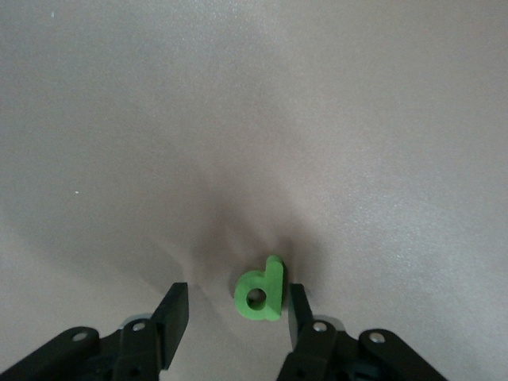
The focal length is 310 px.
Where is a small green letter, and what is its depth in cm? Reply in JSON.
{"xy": [258, 282], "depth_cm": 15.0}
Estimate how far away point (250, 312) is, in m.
0.153
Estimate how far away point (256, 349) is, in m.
0.167
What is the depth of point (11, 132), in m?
0.154
